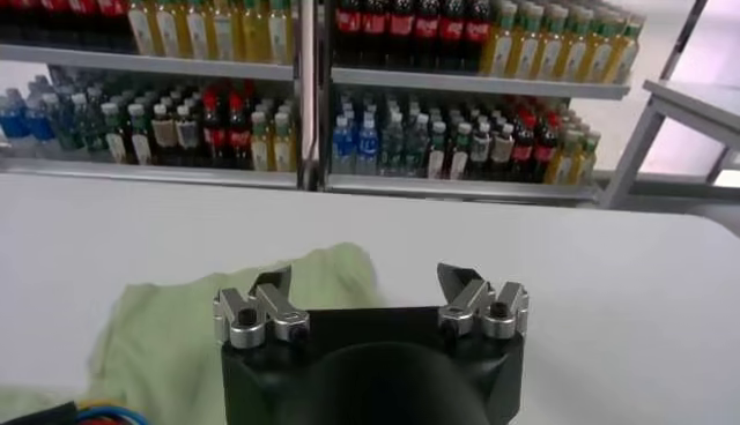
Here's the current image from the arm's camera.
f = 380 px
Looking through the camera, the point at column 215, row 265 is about 29.2 centimeters away.
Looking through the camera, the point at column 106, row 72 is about 129.1 centimeters away.
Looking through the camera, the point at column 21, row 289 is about 25.6 centimeters away.
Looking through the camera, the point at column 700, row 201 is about 204.8 centimeters away.
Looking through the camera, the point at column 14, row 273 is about 26.7 centimeters away.
